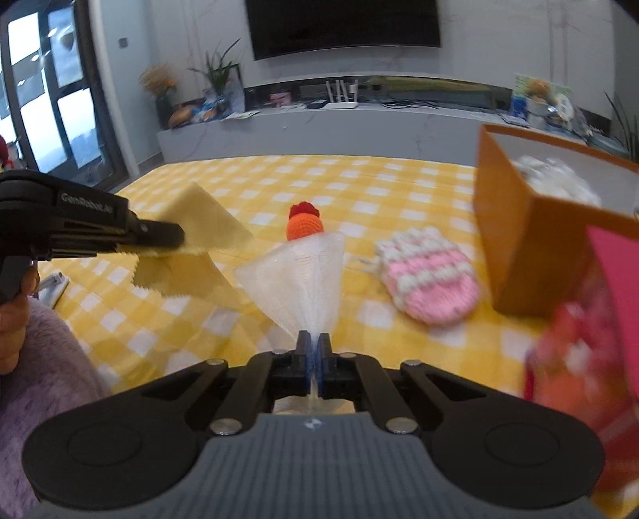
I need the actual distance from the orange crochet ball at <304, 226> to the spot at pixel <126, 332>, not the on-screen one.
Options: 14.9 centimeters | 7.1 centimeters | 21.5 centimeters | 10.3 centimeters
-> 21.5 centimeters
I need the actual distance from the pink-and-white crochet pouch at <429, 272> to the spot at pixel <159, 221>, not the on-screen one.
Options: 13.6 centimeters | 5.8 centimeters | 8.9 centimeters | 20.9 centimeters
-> 20.9 centimeters
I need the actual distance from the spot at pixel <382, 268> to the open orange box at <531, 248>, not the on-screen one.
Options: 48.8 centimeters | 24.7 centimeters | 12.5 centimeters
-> 12.5 centimeters
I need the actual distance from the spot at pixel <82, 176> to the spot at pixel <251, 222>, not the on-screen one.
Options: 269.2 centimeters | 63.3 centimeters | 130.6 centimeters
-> 269.2 centimeters
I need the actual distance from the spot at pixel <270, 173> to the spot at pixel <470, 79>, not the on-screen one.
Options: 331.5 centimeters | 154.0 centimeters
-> 154.0 centimeters
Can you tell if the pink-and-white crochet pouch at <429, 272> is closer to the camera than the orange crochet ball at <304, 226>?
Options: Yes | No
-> Yes
